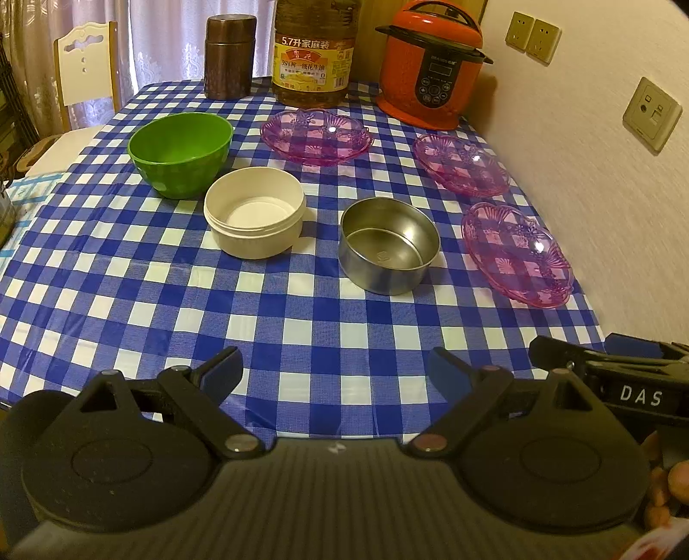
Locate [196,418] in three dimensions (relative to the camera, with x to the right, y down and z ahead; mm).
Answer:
(-34, 35, 66)

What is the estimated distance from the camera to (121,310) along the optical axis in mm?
284

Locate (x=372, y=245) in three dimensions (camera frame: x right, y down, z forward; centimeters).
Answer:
(4.4, -3.2, 38.3)

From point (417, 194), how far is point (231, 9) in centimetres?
145.6

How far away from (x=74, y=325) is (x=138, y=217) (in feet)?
0.561

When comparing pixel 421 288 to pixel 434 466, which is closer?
pixel 434 466

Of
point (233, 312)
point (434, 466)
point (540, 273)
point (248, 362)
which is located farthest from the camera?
point (540, 273)

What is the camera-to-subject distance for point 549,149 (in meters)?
0.470

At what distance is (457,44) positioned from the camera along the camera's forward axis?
19.20 inches

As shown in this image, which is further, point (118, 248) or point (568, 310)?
point (568, 310)

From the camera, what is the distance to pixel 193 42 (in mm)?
1187

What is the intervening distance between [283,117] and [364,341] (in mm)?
459

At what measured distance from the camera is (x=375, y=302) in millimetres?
339

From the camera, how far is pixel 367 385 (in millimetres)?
281

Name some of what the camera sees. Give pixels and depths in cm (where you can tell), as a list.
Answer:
- large oil bottle (315,52): 50.9 cm
- white chair (86,65)
- wall (567,136): 42.0 cm
- green bowl (181,151): 43.0 cm
- orange pressure cooker (431,69): 51.6 cm
- brown canister (228,56): 54.2 cm

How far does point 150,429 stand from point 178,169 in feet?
1.165

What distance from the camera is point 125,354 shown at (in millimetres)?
256

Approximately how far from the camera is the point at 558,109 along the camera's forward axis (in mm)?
428
